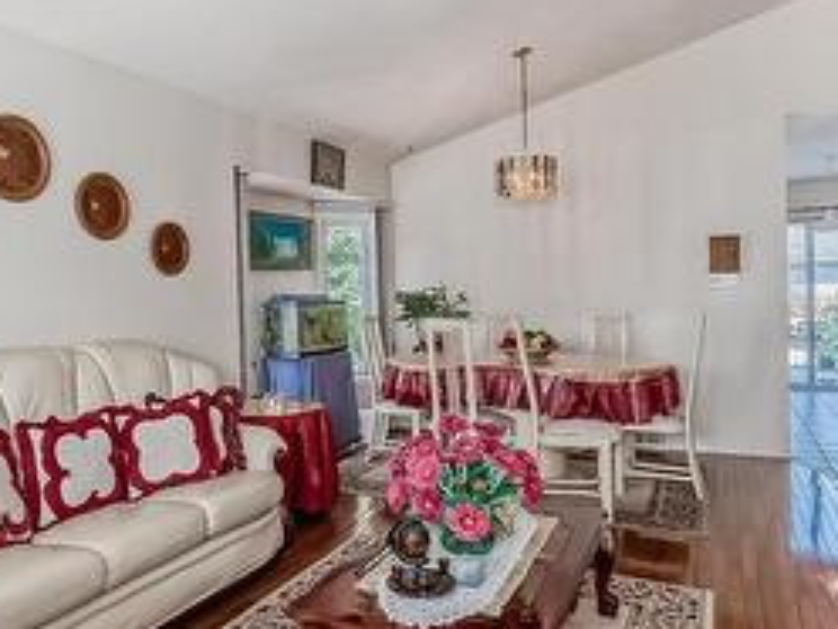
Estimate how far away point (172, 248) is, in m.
3.875
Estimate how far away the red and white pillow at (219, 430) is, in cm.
303.5
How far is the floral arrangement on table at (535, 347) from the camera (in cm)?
434.2
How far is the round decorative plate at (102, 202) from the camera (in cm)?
349.0
